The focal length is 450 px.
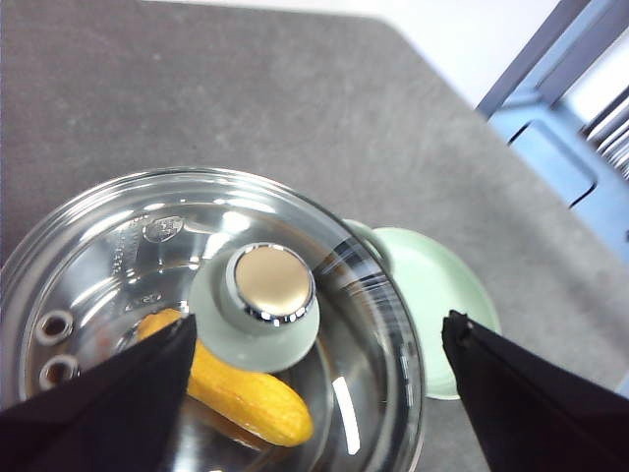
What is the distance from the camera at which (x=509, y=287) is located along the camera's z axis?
606mm

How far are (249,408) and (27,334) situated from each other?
13.6cm

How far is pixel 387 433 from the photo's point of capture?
265 mm

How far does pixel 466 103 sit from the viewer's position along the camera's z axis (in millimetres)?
895

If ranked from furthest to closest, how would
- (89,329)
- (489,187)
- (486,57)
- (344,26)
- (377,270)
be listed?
(486,57) > (344,26) > (489,187) > (377,270) > (89,329)

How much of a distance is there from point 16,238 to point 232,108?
0.310m

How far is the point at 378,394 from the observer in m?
0.291

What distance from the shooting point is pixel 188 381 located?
9.2 cm

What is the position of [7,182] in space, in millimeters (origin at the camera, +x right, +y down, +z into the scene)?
(-284, -49, 405)

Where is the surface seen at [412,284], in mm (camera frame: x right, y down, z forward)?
(107, 57, 529)

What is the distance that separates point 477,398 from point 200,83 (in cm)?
59.5

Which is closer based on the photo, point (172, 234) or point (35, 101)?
point (172, 234)

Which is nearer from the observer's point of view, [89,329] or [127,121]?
[89,329]

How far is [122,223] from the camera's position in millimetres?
282

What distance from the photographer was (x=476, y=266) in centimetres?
60.4

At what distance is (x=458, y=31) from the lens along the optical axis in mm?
1199

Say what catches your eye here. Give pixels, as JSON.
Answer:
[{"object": "closed glass lid", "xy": [324, 296]}]

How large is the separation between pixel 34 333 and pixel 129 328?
0.245 feet
